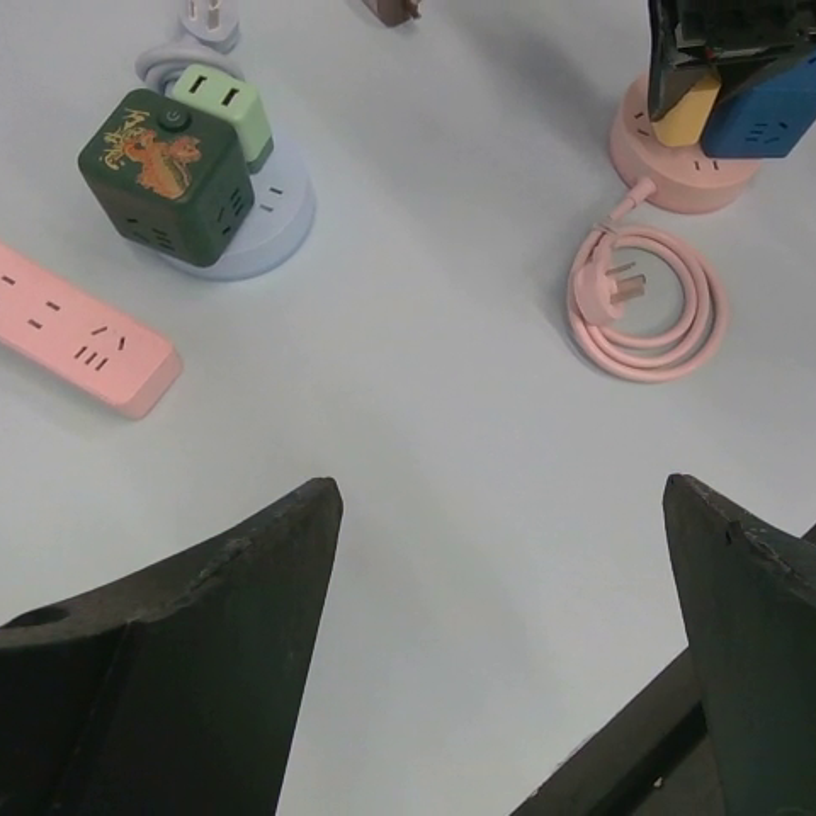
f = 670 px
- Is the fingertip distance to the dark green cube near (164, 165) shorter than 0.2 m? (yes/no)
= no
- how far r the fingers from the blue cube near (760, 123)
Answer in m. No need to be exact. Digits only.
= 0.36
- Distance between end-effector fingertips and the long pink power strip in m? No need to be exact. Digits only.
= 0.29
